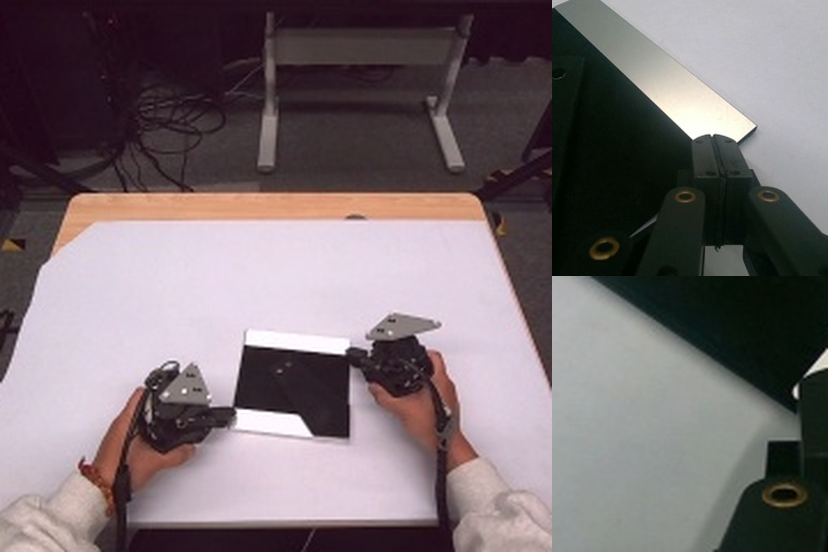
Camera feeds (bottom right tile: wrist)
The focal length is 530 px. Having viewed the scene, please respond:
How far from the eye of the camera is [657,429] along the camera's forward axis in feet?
0.376

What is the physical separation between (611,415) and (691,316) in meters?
0.030

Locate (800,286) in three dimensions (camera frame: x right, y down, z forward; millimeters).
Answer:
(25, -29, 120)

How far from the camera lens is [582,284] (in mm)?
135

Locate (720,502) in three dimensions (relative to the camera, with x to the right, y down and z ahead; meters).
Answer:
(0.006, 0.018, 0.105)

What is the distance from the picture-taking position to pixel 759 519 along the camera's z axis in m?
0.070

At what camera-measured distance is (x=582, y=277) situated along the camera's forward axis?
0.136 meters

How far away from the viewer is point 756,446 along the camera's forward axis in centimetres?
11.0

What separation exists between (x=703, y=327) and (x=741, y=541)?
7.0 centimetres

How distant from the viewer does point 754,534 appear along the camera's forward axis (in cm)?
6.7

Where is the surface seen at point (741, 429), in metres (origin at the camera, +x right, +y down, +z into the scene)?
(0.011, 0.003, 0.112)

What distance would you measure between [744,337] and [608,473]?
43mm

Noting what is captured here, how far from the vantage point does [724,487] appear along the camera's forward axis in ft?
0.350

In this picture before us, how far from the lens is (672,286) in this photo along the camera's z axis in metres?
0.132

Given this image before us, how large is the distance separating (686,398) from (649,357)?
14mm

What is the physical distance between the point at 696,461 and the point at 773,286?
0.044 metres

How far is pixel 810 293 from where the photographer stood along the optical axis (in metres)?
0.119

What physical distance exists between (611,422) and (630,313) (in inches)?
1.12
